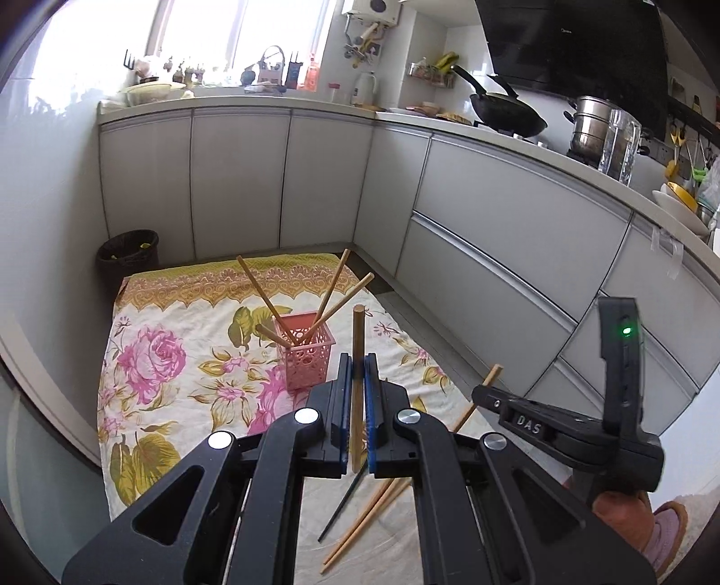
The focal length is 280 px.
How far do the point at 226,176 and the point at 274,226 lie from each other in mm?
332

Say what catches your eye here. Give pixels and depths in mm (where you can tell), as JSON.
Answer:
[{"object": "counter", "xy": [450, 122]}, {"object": "floral cloth", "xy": [180, 360], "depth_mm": 404}]

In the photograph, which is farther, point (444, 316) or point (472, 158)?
point (444, 316)

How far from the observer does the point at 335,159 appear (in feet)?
3.76

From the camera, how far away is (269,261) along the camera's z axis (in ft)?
2.34

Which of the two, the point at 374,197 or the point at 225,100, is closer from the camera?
the point at 225,100

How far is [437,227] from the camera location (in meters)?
0.95

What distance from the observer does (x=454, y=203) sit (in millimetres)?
865

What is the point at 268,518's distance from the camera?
4.2 centimetres

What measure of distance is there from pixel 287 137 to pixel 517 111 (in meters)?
0.91

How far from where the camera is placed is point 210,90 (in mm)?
1051

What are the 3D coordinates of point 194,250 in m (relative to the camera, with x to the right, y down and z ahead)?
(-0.721, -0.189, 1.045)

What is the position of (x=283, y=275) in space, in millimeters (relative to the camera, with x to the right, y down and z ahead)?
(-190, -47, 675)

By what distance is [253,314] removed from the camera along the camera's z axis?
54.4 centimetres

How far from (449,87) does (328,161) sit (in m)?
0.94

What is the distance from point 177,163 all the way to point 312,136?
57.2 cm

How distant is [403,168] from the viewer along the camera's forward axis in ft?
3.42

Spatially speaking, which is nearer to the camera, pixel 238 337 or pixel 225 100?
pixel 238 337
